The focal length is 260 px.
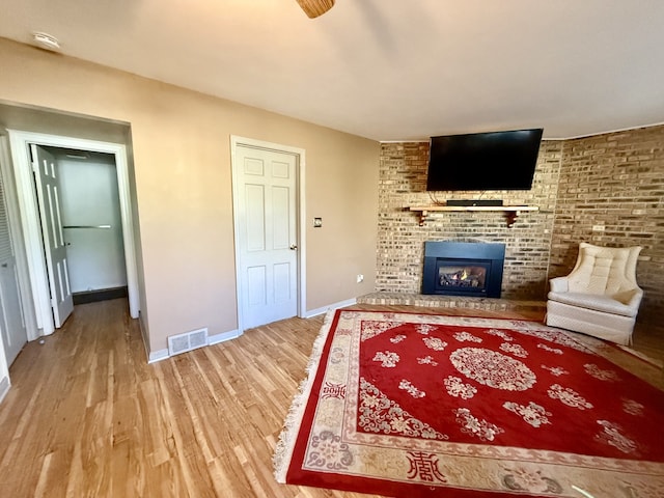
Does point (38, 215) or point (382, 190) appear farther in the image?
point (382, 190)

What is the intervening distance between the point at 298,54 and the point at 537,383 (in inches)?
119

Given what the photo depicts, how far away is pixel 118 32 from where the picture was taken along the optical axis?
156 centimetres

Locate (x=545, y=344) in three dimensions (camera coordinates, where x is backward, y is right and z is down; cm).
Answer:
(-263, 216, 97)

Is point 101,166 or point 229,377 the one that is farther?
point 101,166

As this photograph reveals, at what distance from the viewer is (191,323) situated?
2510 mm

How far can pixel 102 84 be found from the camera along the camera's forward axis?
192cm

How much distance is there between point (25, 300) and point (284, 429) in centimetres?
293

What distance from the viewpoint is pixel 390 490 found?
1252 millimetres

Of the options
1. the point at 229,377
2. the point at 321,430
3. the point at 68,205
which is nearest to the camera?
the point at 321,430

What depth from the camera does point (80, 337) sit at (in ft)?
8.88

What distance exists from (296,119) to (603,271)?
13.4 ft

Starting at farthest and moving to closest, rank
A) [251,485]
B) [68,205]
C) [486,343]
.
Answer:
[68,205] > [486,343] > [251,485]

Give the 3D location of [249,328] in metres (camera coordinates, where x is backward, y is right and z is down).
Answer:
(-3.00, -0.95, 0.92)

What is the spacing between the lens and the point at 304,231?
3.20 m

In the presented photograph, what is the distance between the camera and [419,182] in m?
3.95

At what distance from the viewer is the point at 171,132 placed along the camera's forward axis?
222cm

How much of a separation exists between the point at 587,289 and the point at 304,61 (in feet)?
13.1

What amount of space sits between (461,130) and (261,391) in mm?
3651

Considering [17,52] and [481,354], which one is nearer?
[17,52]

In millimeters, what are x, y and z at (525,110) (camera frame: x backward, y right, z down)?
(-2658, 1985, -1421)

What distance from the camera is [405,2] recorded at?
133 centimetres

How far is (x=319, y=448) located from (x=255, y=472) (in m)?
0.35
